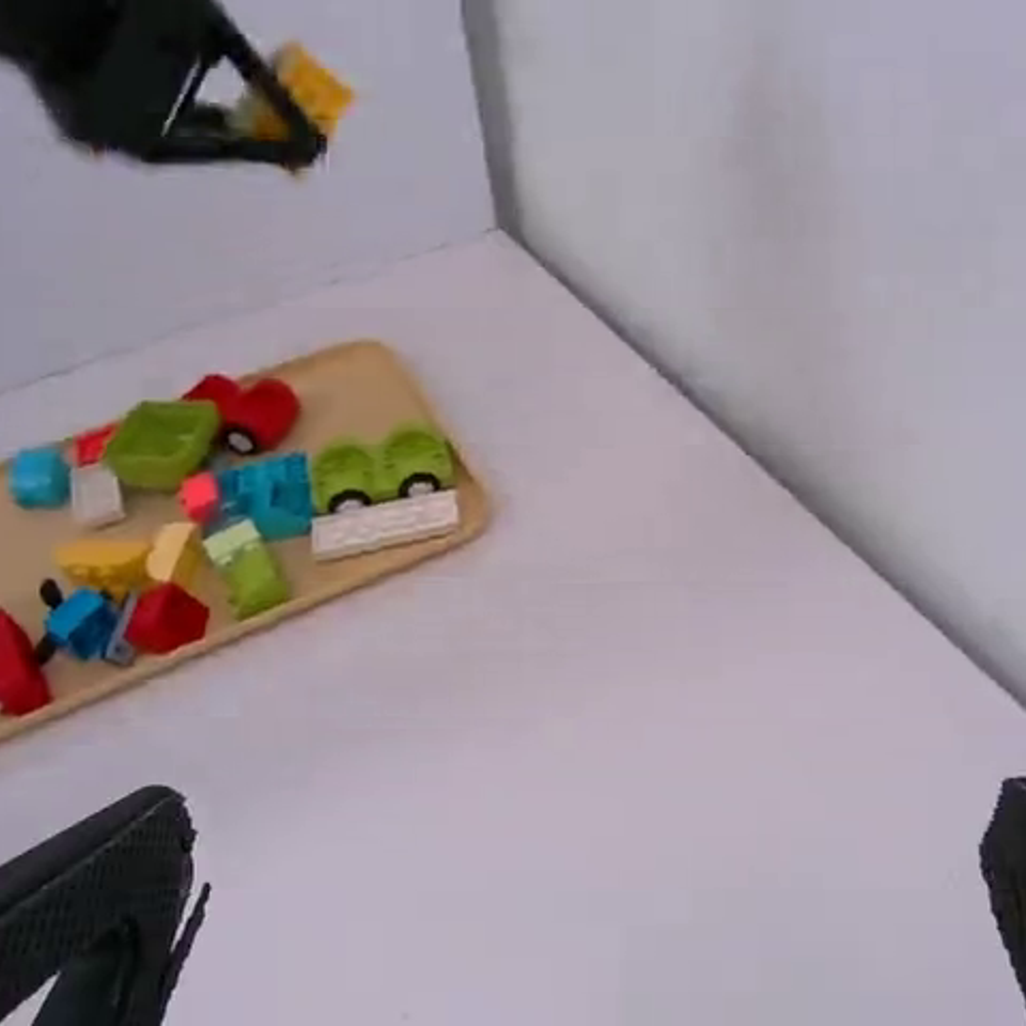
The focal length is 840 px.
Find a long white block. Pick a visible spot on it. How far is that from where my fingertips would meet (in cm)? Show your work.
Where the fingertips would meet: pixel (594, 830), depth ≈ 9.5 cm
Long white block: pixel (385, 526), depth ≈ 54.9 cm
Ahead = object depth - fingertip depth = 54.9 - 9.5 = 45.4 cm
Right of the fingertips ≈ -13.3 cm
Down from the fingertips ≈ -3.2 cm
Straight-line distance = √(ahead² + right² + down²) = √(45.4² + (-13.3)² + (-3.2)²) = 47.4 cm
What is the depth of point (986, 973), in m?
0.36
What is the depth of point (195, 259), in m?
0.73
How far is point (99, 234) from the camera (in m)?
0.69
